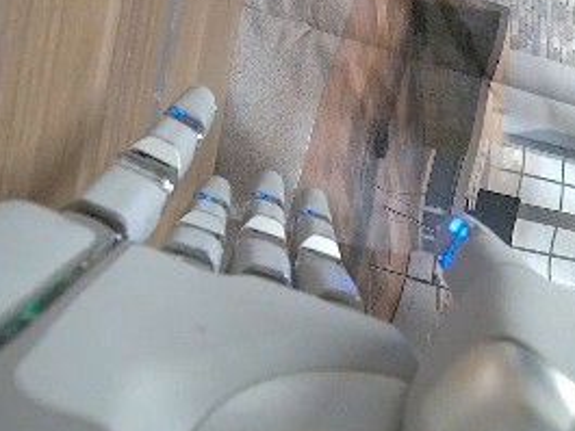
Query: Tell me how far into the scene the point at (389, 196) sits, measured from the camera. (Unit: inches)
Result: The depth is 21.9 in.
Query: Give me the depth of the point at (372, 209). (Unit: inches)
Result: Roughly 21.7 in from the viewpoint.
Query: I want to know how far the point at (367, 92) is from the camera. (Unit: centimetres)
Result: About 54.7 cm.
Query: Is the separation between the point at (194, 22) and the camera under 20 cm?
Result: no
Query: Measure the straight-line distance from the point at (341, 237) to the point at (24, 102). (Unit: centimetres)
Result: Roughly 42.2 cm.
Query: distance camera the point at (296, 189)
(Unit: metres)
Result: Its depth is about 0.544 m.
